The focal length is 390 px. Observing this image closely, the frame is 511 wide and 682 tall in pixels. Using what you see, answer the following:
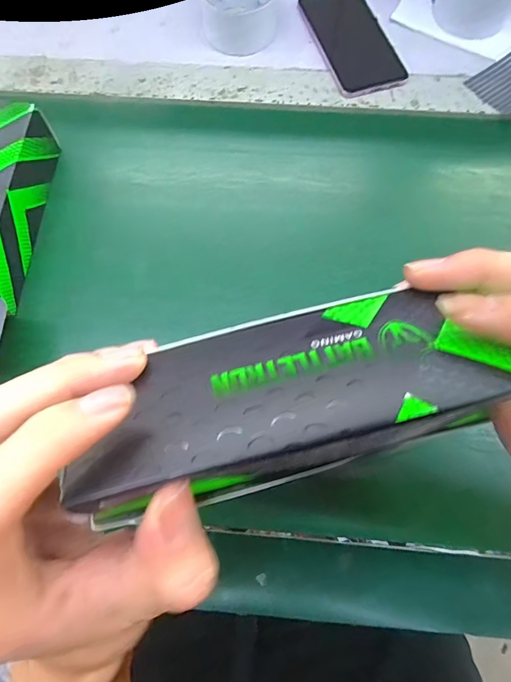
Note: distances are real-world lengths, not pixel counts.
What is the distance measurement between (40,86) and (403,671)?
2.222 feet

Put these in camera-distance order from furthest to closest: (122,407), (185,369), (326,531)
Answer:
(326,531) > (185,369) > (122,407)

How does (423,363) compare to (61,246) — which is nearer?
(423,363)

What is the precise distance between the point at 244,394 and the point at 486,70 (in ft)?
1.611

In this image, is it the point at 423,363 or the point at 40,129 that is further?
the point at 40,129

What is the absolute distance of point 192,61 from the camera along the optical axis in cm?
41.7

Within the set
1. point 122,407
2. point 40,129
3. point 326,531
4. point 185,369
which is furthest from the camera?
point 40,129

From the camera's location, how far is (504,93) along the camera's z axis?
403 millimetres

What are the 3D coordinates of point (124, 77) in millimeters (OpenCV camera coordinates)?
(-141, -284, 408)

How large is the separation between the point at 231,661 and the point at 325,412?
1.251 ft

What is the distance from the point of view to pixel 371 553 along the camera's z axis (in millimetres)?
292

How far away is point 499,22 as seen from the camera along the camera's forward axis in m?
0.421

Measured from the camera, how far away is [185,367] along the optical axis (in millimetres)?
134

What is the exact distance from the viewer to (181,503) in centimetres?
11.3

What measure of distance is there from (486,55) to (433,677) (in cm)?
62.6

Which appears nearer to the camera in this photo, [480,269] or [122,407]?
[122,407]

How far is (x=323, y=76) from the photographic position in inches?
16.16

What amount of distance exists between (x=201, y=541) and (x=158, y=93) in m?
0.440

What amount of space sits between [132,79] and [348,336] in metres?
0.425

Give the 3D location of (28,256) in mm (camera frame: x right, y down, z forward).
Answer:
(-205, -77, 345)

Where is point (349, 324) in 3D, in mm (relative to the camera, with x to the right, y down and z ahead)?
(33, -6, 140)

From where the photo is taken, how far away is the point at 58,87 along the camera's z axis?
0.403 metres

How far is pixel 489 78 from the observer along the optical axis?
0.410 metres
